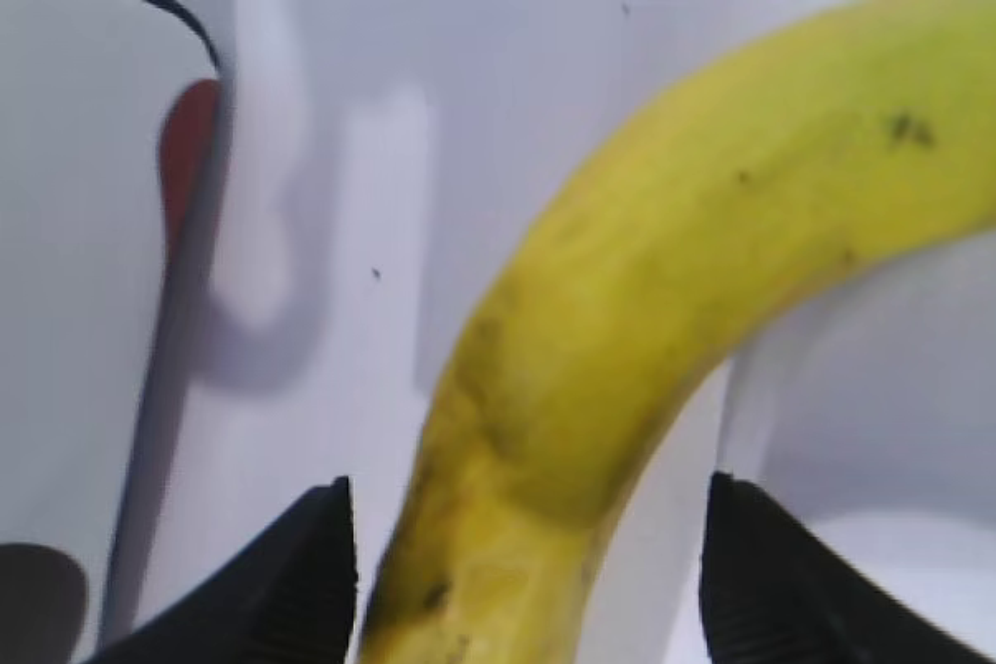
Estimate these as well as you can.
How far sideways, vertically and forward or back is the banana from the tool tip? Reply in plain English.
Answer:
Shift 3.8 centimetres right, 6.0 centimetres up and 1.0 centimetres back.
